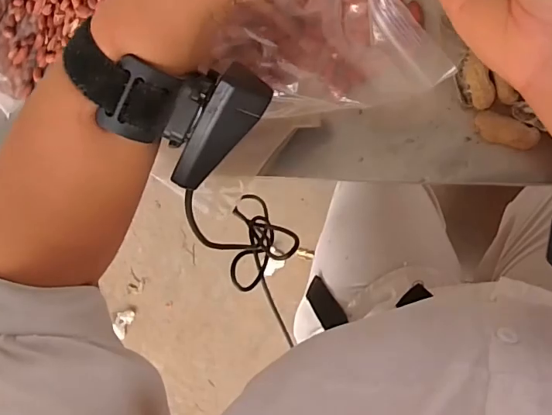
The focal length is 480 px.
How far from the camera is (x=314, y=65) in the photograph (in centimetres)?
30.0

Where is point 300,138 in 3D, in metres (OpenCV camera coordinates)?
(0.016, -0.045, 0.310)

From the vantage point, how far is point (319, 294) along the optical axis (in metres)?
0.559

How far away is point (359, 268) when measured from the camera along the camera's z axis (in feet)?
1.763

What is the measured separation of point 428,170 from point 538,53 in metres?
0.120

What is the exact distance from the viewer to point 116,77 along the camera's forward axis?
0.205m

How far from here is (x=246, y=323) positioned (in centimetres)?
121.9

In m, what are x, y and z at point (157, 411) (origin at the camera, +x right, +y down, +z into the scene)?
(-0.076, 0.116, 0.255)

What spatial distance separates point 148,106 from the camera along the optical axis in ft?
0.705

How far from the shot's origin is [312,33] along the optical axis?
0.973 ft

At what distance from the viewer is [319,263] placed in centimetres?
58.3

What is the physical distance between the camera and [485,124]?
25.3cm

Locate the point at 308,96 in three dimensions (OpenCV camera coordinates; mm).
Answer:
(19, -68, 288)
